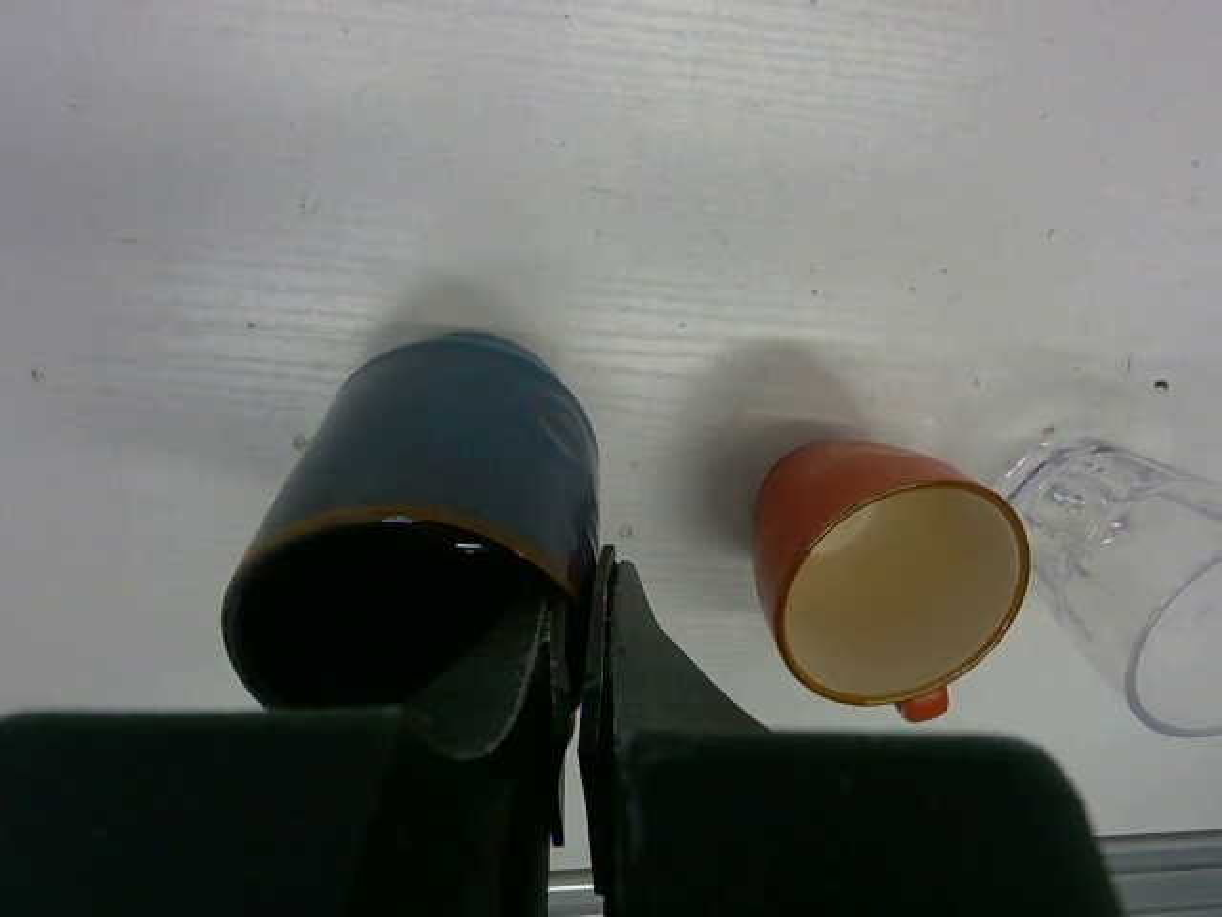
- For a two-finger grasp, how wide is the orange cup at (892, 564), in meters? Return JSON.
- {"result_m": 0.066}
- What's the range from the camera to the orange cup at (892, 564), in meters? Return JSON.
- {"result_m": 0.173}
